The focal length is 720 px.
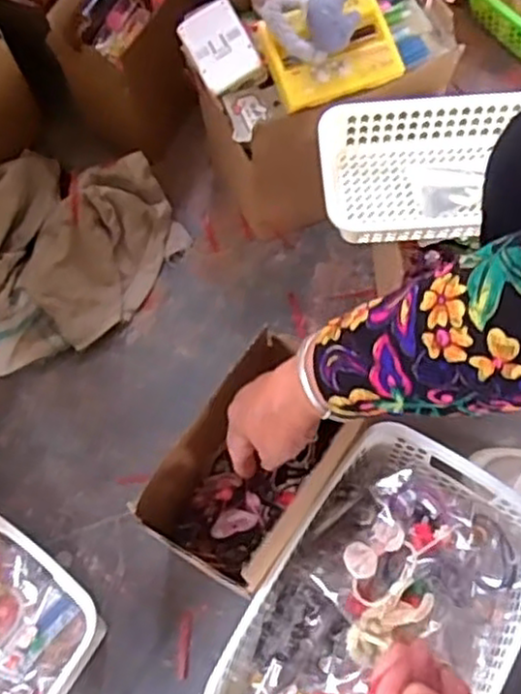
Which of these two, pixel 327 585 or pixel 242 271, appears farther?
pixel 242 271

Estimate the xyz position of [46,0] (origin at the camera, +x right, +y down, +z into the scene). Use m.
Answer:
(-0.239, -0.389, 0.787)

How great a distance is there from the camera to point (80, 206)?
78.5 cm

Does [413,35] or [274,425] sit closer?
[274,425]

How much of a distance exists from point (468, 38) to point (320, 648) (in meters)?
0.786

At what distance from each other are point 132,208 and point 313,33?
30.1 cm

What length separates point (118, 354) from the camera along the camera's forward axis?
2.700 ft

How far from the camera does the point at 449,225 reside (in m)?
0.583

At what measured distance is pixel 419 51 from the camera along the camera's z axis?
67.3cm

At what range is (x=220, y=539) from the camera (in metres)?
0.654

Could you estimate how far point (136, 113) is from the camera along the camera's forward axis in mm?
816

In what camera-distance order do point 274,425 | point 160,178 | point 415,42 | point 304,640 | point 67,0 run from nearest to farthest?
point 274,425 → point 304,640 → point 415,42 → point 67,0 → point 160,178

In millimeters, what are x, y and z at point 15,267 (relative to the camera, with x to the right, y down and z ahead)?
(-265, -87, 777)

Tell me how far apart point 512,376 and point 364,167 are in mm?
353

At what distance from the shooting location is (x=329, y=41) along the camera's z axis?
0.618 meters

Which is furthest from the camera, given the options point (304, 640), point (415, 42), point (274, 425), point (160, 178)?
point (160, 178)

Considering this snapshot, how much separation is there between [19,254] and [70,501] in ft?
0.884

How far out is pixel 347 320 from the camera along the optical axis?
0.446 m

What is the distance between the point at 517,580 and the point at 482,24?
2.407 feet

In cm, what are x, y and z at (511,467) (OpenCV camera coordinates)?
(24.4, 11.7, 69.7)

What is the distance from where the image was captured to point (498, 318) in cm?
35.1

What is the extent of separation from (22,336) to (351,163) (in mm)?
406
